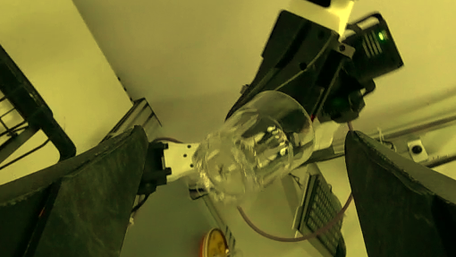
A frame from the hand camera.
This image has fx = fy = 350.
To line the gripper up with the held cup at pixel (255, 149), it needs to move 0.4cm to the right.
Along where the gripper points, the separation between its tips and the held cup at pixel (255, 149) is 3.2cm.
